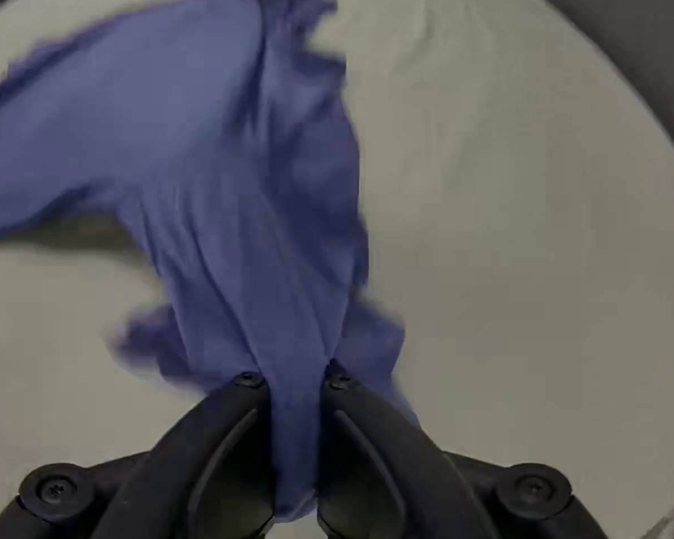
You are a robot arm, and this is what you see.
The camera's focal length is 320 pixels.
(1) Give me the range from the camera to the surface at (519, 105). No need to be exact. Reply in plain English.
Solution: Measured from the camera, the surface at (519, 105) is 24 cm away.
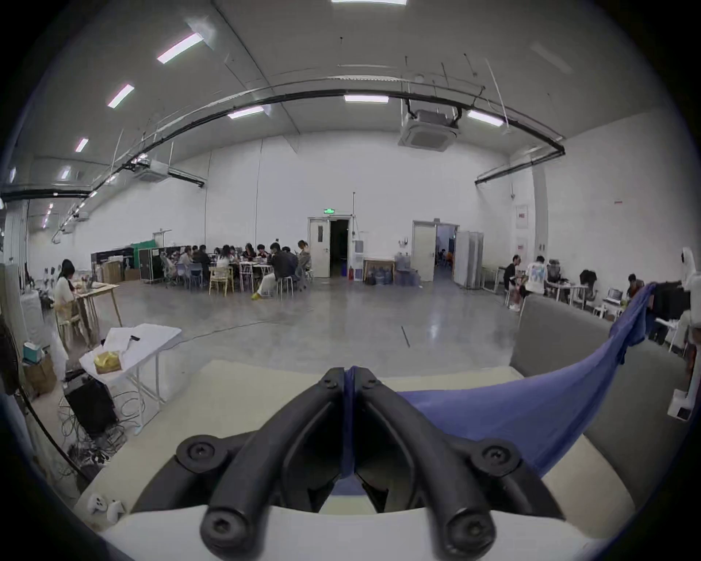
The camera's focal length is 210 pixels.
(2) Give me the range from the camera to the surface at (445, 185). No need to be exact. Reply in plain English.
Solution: Measured from the camera, the surface at (445, 185) is 638 cm away.
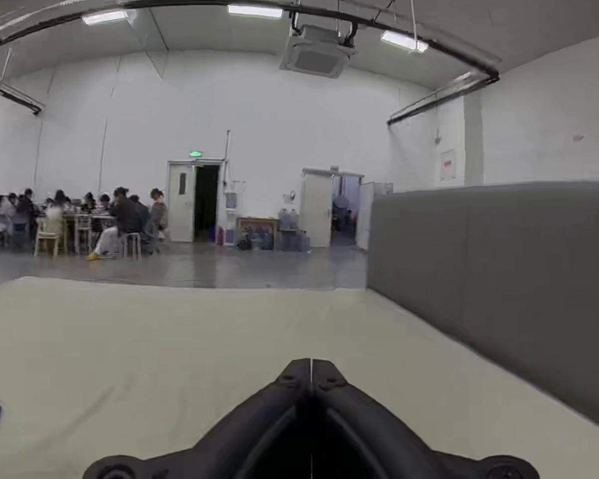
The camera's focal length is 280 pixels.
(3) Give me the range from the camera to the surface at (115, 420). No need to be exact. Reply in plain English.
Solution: Measured from the camera, the surface at (115, 420) is 37 cm away.
